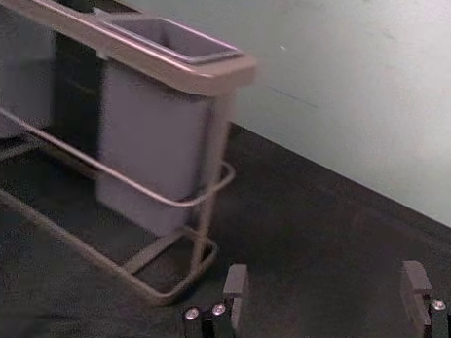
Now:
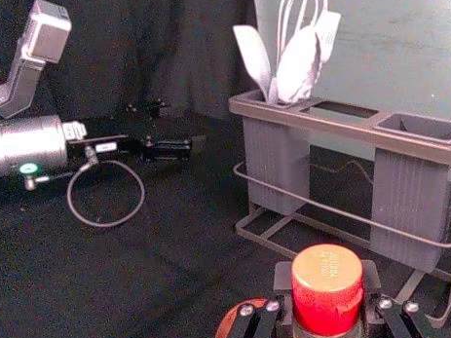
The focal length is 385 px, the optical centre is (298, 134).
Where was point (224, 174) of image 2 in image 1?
out of view
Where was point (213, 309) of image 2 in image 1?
out of view
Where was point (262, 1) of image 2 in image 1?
out of view
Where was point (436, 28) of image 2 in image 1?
out of view
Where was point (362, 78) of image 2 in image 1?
[213, 11]
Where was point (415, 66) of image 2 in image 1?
[270, 11]
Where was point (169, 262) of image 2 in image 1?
out of view
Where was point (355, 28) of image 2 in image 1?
out of view
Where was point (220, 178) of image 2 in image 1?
out of view
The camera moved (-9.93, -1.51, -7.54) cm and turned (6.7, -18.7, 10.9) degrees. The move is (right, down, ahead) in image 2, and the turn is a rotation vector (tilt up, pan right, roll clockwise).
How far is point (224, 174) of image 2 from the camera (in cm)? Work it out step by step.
Same point in image 1: out of view, so can't triangulate
Estimated depth ≈ 58.4 cm
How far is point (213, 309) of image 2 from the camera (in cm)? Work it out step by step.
Same point in image 1: out of view, so can't triangulate
Estimated depth ≈ 34.6 cm
